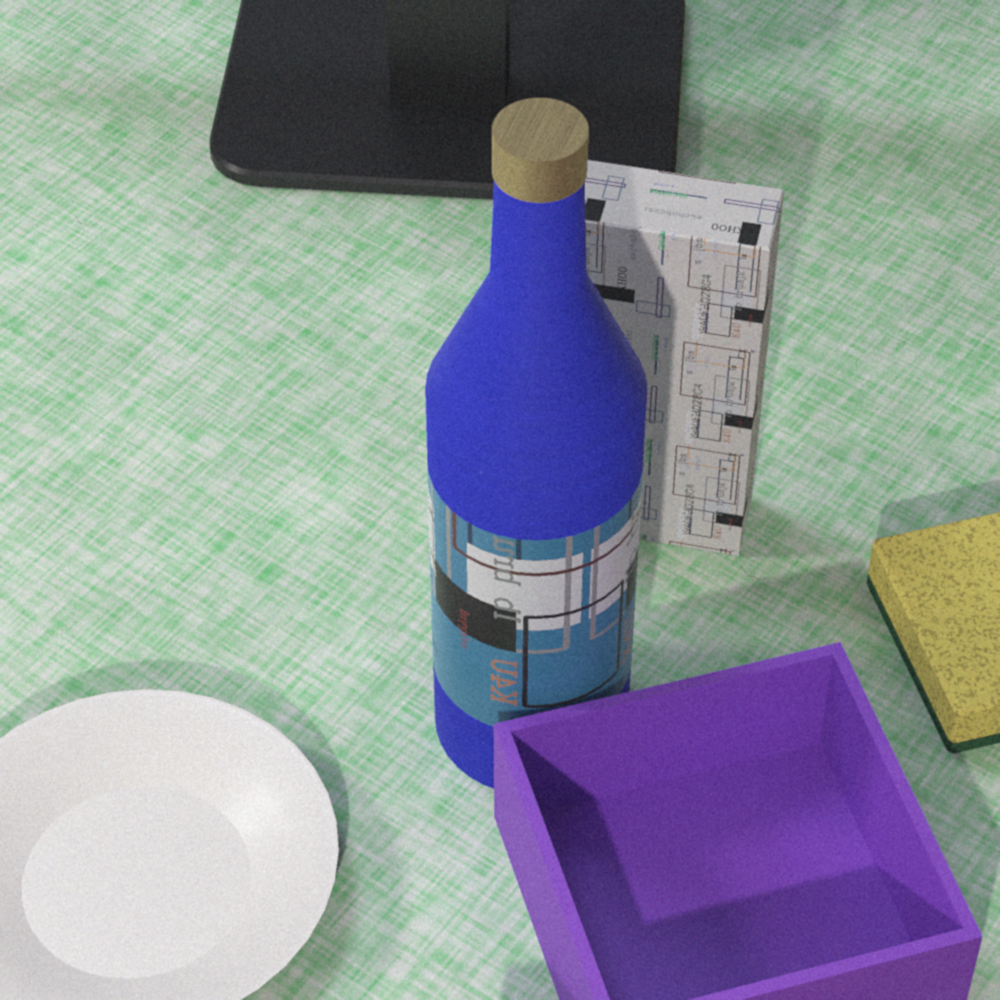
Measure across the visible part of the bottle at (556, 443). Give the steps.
Physical size: about 7.4 cm
Edge pixels: (427, 443), (643, 443)
Apparent size = 643 - 427 = 216 px
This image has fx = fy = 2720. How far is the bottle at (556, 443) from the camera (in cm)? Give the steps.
Depth = focal length * physical size / apparent size = 2720 * 7.4 / 216 = 93.2 cm
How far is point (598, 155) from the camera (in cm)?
127.2
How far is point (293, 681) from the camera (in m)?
1.08
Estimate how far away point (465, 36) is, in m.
1.26
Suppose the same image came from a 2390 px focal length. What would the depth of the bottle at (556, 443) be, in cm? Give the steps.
Depth = focal length * physical size / apparent size = 2390 * 7.4 / 216 = 81.9 cm
